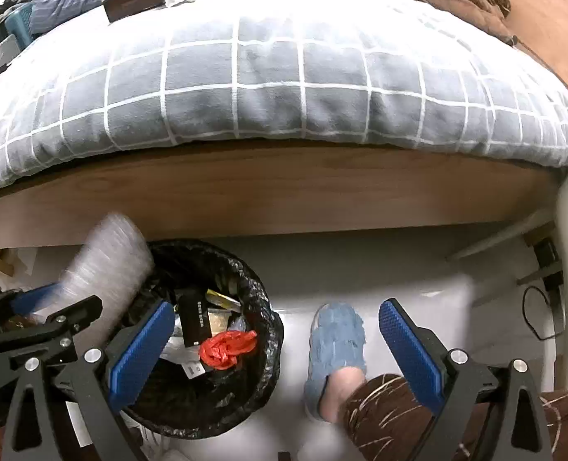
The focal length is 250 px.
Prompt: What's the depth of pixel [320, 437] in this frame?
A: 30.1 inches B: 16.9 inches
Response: B

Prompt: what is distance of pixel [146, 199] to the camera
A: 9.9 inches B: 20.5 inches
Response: A

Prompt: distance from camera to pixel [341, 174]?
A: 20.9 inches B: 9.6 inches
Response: B

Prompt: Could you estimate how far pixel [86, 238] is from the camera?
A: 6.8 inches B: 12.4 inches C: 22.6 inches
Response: B

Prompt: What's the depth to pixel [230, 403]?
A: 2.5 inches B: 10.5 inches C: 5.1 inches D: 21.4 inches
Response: B

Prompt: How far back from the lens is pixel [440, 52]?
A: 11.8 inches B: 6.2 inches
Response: B

